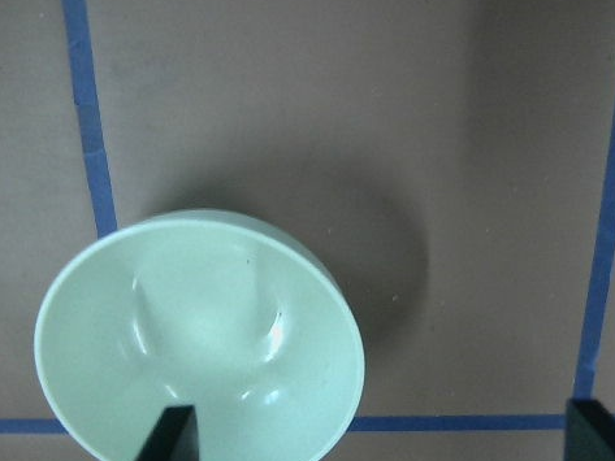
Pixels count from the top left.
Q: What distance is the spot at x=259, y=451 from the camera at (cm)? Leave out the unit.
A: 28.7
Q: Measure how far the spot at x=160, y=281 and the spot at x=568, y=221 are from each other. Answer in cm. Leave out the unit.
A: 19.6
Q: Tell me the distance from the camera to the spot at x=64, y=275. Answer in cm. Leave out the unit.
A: 23.9
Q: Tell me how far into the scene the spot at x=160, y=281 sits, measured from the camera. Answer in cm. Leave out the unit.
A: 29.5
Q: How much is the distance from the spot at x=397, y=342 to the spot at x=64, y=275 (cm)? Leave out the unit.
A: 16.1
